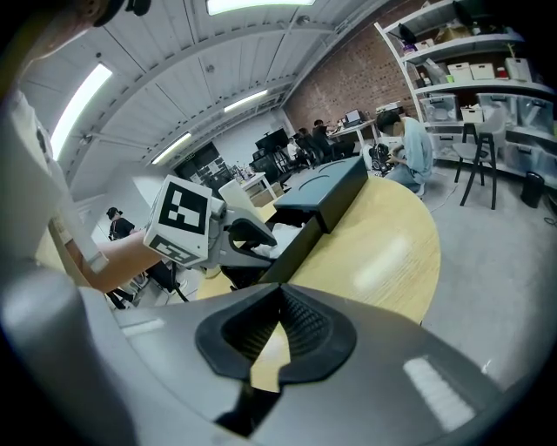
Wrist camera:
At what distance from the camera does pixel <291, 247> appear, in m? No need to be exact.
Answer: I'd estimate 0.2 m.
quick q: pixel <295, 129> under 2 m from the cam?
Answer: no
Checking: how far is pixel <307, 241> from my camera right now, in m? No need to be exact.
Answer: 0.2 m, roughly.
